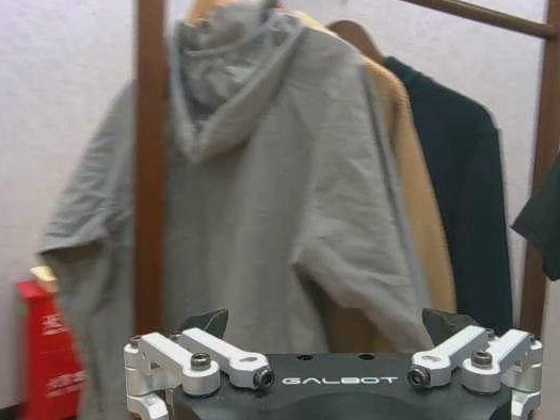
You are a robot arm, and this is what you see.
What distance is there between the sweatshirt at <251, 173> and the spot at <29, 7>? Reply in plain English.
approx 61.0 inches
What is the depth value of the sweatshirt at <251, 173>? Reply in plain English.
18.5 inches or so.
Guess how far the spot at <154, 292> is from the lens. Reply in plain English.
I'd say 19.9 inches.
need distance the spot at <61, 45> to the spot at <154, 292>
Reply in plain English.
My estimate is 58.8 inches.
